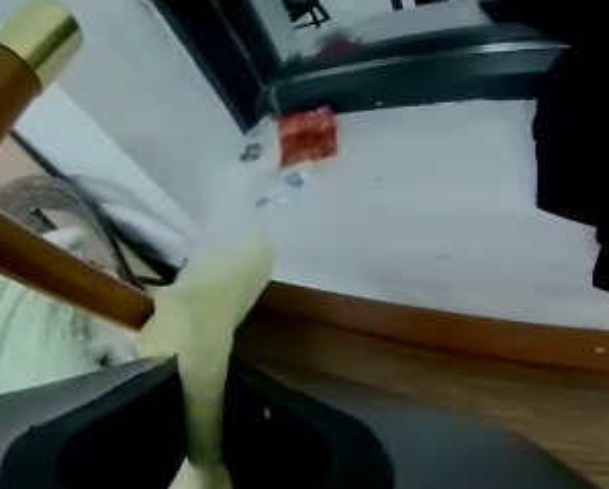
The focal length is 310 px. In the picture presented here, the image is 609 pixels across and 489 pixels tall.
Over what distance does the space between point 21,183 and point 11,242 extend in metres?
0.625

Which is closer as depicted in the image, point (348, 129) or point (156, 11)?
point (156, 11)

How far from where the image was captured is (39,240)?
0.082 meters

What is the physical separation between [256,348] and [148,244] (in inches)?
31.90

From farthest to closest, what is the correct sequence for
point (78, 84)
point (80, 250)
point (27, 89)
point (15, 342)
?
point (80, 250) > point (15, 342) > point (78, 84) > point (27, 89)

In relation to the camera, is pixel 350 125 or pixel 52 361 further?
pixel 350 125

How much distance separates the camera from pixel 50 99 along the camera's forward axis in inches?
11.95

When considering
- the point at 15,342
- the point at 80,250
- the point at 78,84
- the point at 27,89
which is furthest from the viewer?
the point at 80,250

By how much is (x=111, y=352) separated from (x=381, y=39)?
815 mm

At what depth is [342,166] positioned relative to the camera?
52.4 centimetres

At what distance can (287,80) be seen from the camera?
2.102 ft

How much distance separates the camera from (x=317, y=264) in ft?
1.477

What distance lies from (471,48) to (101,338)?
78.3cm

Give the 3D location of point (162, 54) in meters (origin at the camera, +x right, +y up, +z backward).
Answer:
(-0.218, 0.315, -0.412)

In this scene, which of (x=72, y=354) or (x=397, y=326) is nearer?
(x=397, y=326)

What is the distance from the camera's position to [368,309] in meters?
0.106

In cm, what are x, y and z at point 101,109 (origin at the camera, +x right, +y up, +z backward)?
(-27.2, 18.7, -33.5)

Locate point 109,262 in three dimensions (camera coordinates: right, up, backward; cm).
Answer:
(-39.4, -4.8, -55.1)

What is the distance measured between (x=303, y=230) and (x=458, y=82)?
14.28 inches

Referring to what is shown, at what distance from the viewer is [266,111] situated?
61.1 centimetres

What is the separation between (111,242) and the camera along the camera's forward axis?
0.451 meters

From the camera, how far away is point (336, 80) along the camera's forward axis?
58.1 cm

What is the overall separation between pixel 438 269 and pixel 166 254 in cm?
71.0
